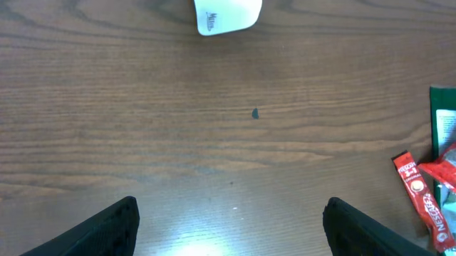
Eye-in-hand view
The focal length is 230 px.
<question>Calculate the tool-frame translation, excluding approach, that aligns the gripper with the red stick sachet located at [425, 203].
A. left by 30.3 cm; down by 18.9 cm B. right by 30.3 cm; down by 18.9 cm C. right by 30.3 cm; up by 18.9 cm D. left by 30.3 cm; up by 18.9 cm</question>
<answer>B.</answer>
